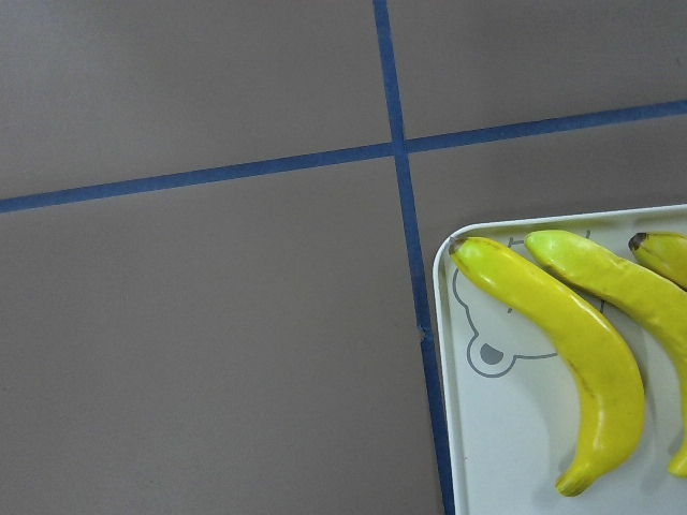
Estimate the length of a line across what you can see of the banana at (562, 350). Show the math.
Actual span ≈ 15.7 cm
Endpoints: (518, 253), (615, 467)
Span in the image = sqrt((615 - 518)^2 + (467 - 253)^2) = 235 px
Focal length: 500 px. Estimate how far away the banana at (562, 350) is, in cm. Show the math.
Depth = focal length * actual span / span in the image = 500 * 15.7 / 235 = 33.4 cm
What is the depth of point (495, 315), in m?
0.36
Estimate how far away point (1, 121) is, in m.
0.37
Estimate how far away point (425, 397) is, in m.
0.36
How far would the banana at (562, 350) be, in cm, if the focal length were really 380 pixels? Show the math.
Depth = focal length * actual span / span in the image = 380 * 15.7 / 235 = 25.4 cm
